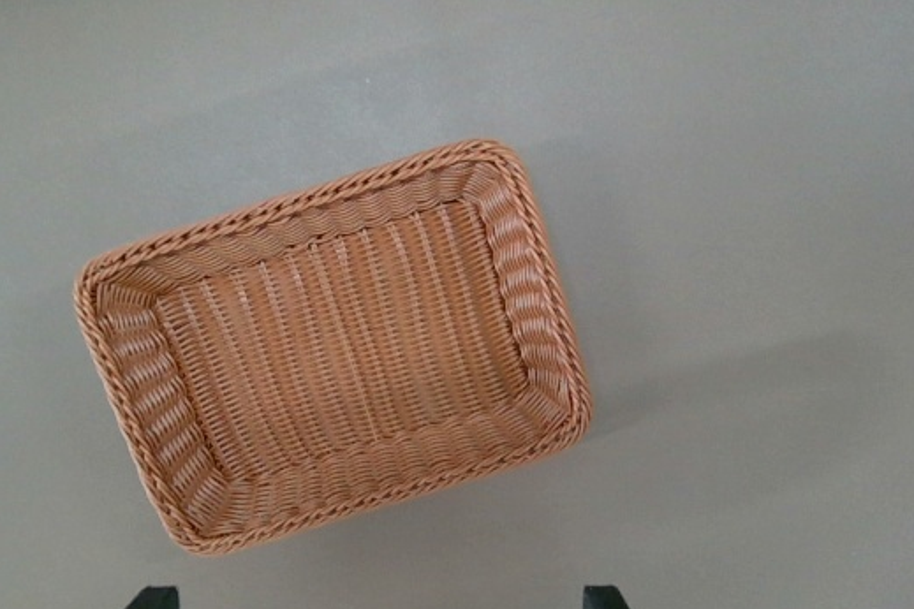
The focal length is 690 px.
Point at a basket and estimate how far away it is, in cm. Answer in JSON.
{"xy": [317, 354], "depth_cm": 56.1}
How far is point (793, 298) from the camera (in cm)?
57.6
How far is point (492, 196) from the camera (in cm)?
52.7
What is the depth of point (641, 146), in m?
0.552
